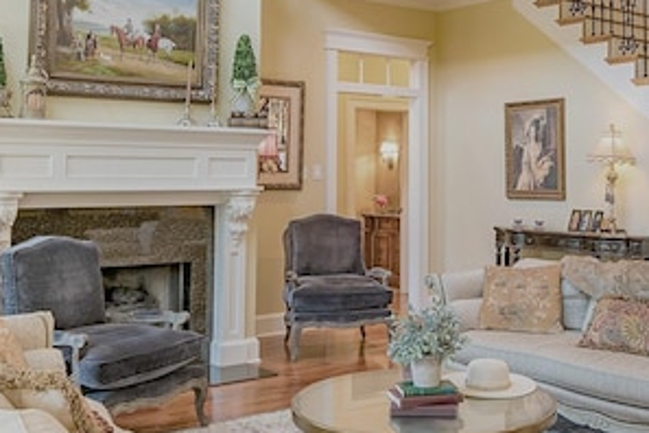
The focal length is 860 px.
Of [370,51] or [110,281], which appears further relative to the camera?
[370,51]

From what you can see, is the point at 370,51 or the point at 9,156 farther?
the point at 370,51

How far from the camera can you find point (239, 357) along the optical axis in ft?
21.1

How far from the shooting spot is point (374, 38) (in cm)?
812

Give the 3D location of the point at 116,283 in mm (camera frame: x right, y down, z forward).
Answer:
(-1414, 444, 6268)

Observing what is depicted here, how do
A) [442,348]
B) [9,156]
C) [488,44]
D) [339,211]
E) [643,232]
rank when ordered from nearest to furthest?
[442,348] → [9,156] → [643,232] → [488,44] → [339,211]

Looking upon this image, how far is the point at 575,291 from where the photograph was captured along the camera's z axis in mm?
4983

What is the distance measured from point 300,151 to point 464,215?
73.4 inches

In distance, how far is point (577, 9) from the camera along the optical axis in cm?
732

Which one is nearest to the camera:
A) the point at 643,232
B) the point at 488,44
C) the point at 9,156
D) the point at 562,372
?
the point at 562,372

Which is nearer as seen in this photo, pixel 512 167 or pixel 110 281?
pixel 110 281

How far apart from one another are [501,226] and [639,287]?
11.1 feet

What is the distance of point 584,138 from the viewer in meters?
7.23

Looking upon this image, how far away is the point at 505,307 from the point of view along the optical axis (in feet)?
16.5

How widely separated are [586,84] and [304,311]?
3.11 meters

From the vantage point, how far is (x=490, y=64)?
8105 millimetres

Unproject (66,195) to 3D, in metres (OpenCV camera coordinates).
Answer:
(-1.63, -0.15, 5.77)

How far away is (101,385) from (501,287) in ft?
7.38

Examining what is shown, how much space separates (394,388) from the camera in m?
3.57

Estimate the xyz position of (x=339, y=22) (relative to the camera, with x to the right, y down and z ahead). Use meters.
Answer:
(0.15, -1.80, 7.88)

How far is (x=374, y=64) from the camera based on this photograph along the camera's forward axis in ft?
30.9

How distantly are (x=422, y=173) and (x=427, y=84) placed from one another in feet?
2.99

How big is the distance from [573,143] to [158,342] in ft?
13.8
